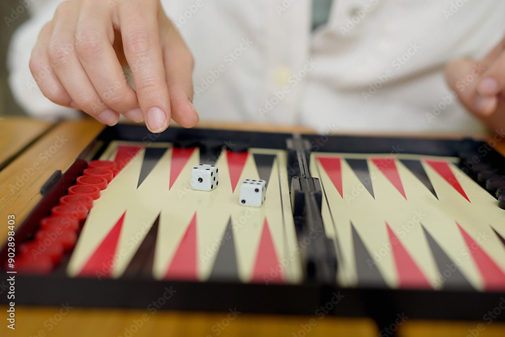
(1) Distance of the red checker at <43, 250> from the lens (cm)? Roughly is fine.
Solution: 21 cm.
(2) Please compute the straight-line distance between point <489, 243> and the red checker at <43, 250>. Give it in cm. Roughly is fine.
Solution: 19 cm.
(3) Has point <489, 243> got more than 10 cm of space between it and the camera?
Solution: Yep.
(4) Depth to point <56, 202>, please. Give it in cm. Roughly is fine.
Solution: 25 cm.
(5) Find the depth of point <294, 245>. Give it in cm. Roughly is fine.
Solution: 22 cm.
(6) how far is point <56, 202> from point <253, 273> in real life
Give it in cm. Roughly is fine.
Solution: 10 cm.
(7) How far is point <253, 273> from me, looking through this camera (cm)? Roughly is fine.
Solution: 20 cm.
